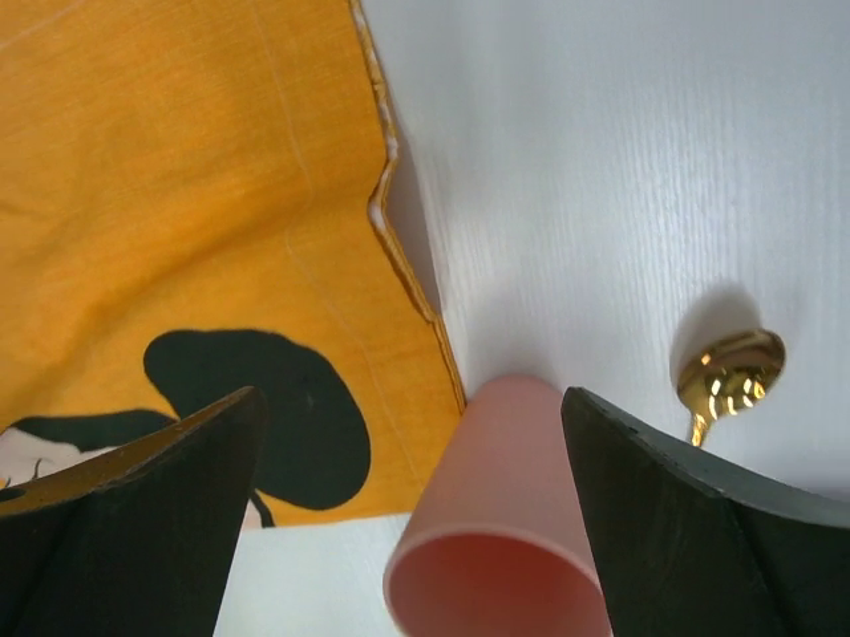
Rotate the picture 90 degrees clockwise: which edge, bottom or top, is the cloth at (199, 149) now closer to?
A) top
B) bottom
=> A
For a grab at the centre of this view, which way would the grab be too far relative to the spoon at (721, 384), left or right?
A) right
B) left
=> B
